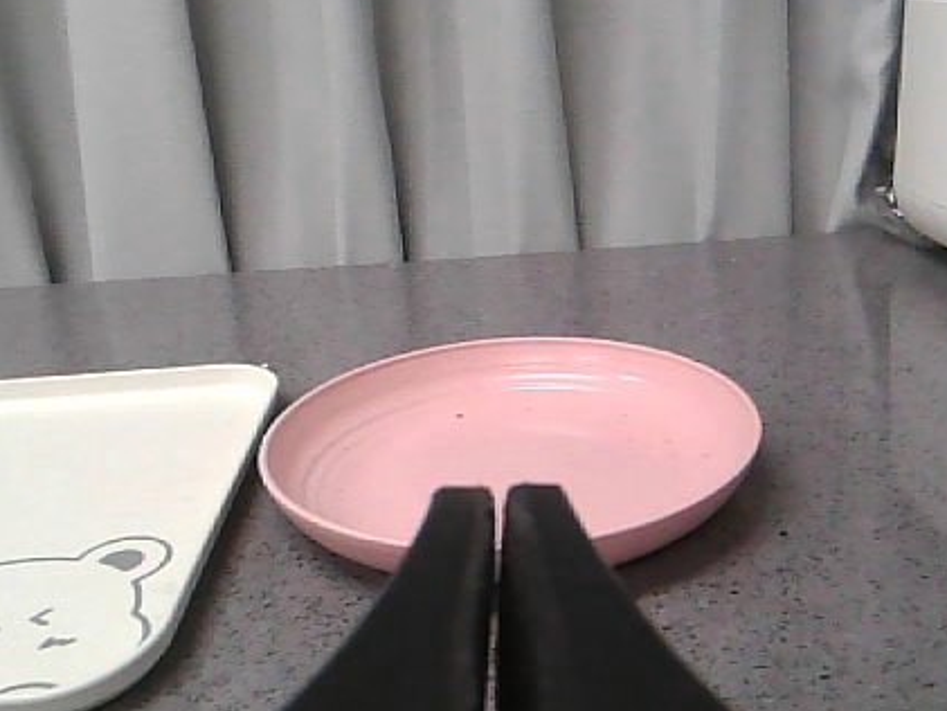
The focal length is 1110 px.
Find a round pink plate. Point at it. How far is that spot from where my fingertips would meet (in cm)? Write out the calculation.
Where the fingertips would meet: at (501, 569), depth ≈ 12.0 cm
Round pink plate: at (648, 437), depth ≈ 47.9 cm
Ahead = object depth - fingertip depth = 47.9 - 12.0 = 35.9 cm
Right of the fingertips ≈ 6.4 cm
Down from the fingertips ≈ 3.3 cm
Total distance = √(ahead² + right² + down²) = √(35.9² + 6.4² + 3.3²) = 36.6 cm
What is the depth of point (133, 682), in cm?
34.9
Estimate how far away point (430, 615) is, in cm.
8.9
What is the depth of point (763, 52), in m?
0.79
